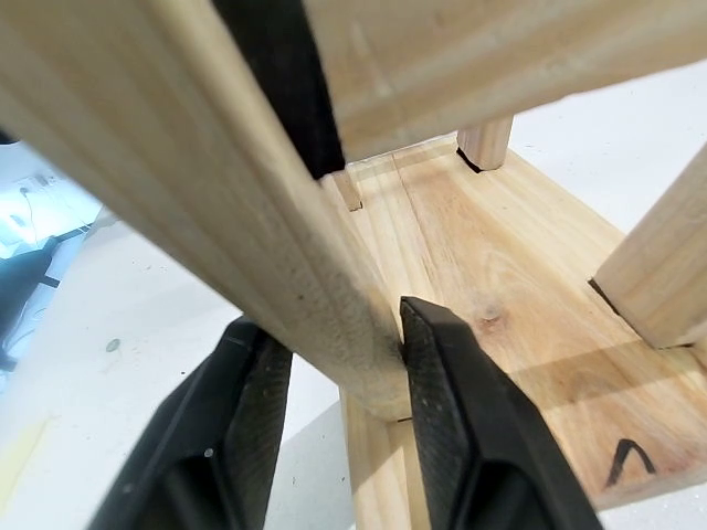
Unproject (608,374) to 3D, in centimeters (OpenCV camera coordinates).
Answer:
(8.8, 3.1, 11.5)

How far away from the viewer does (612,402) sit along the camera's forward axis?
108 mm

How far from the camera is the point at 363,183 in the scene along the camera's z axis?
0.26 meters

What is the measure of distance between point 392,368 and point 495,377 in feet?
0.11

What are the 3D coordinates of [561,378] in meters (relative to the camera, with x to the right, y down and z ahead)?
(0.073, 0.033, 0.117)

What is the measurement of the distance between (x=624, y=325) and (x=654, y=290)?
0.055 feet

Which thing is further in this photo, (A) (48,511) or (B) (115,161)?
(A) (48,511)

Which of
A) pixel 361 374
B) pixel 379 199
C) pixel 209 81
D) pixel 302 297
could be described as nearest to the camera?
pixel 209 81

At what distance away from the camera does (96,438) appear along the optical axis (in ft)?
0.55

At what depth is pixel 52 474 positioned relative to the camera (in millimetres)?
159

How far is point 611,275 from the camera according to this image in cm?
13.3

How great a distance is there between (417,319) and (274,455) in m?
0.04

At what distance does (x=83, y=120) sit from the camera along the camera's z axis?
0.123 feet

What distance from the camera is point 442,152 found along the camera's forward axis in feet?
0.88

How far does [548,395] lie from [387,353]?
2.69 inches

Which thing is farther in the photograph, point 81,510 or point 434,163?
point 434,163

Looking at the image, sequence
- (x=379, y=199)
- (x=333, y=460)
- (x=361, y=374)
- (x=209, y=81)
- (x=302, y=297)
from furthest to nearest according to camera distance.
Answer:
1. (x=379, y=199)
2. (x=333, y=460)
3. (x=361, y=374)
4. (x=302, y=297)
5. (x=209, y=81)

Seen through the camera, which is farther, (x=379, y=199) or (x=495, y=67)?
(x=379, y=199)

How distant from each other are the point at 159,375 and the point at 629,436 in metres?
0.21

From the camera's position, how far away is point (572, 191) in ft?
0.66

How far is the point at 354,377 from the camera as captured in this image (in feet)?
0.28

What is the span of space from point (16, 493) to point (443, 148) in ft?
1.11

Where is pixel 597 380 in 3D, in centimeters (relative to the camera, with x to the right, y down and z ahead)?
(8.3, 3.3, 11.4)
